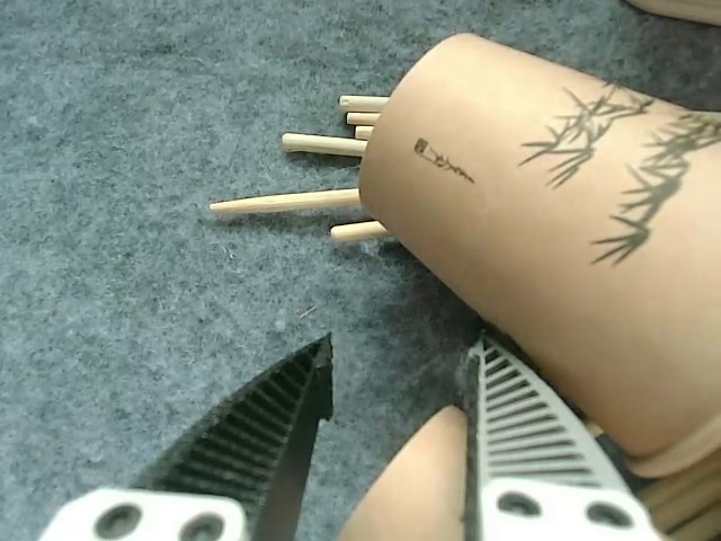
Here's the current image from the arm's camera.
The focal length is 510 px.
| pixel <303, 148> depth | 0.18m. |
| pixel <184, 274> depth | 0.17m. |
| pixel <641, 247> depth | 0.08m. |
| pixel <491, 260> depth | 0.10m. |
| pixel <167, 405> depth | 0.16m. |
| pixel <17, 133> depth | 0.20m. |
